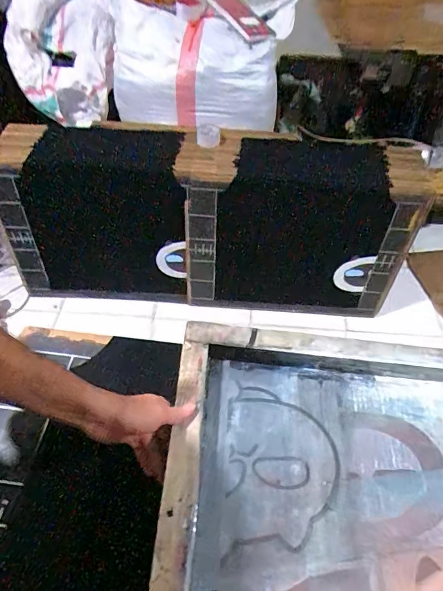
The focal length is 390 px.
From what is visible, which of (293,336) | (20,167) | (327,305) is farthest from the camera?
(327,305)

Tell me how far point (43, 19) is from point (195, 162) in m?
0.856

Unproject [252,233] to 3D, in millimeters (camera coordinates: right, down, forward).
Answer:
(127, -247, 1601)

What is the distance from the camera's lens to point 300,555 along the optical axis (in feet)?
1.506

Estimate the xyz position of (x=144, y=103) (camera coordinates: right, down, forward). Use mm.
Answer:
(-278, -691, 1440)

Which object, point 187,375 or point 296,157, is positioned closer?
point 187,375

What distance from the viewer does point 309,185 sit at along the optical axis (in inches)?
57.46

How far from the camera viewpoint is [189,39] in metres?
1.317

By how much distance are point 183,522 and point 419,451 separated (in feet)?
1.131

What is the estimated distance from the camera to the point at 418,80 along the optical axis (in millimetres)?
1577

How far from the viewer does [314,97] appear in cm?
215.1

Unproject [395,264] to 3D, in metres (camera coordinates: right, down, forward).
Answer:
(0.662, -0.116, 1.503)

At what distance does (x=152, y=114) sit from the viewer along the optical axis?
1443 millimetres

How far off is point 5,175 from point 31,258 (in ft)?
1.298

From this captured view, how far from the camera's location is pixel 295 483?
511mm

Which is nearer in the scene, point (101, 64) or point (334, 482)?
point (334, 482)

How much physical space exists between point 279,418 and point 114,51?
1471 mm

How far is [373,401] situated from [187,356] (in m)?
0.289

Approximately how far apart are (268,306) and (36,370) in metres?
1.349

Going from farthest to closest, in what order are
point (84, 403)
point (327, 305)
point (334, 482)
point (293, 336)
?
1. point (327, 305)
2. point (293, 336)
3. point (334, 482)
4. point (84, 403)

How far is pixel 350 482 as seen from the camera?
52.0 cm

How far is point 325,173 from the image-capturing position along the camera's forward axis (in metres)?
1.396

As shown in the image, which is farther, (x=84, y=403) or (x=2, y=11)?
(x=2, y=11)
